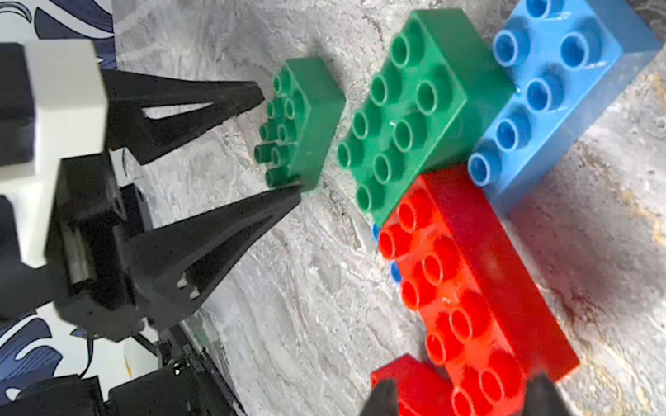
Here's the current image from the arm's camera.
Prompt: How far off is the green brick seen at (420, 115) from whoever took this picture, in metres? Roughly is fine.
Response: 0.15

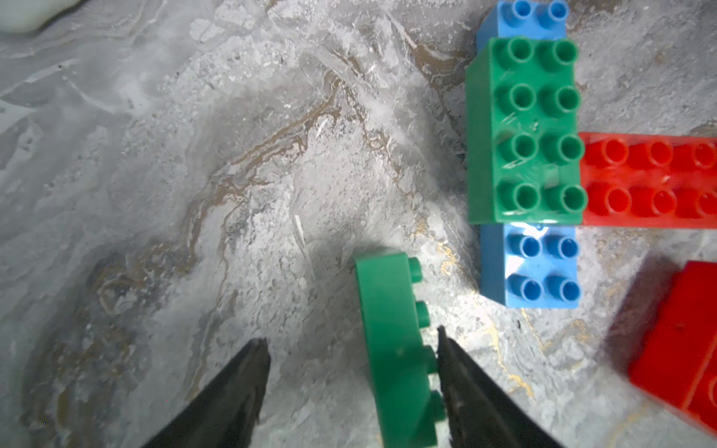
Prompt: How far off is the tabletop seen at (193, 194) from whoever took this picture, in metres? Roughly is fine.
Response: 0.12

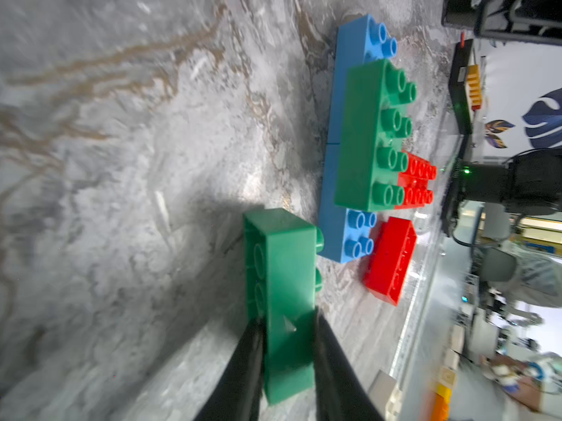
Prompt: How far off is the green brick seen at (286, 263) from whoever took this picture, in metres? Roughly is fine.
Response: 0.08

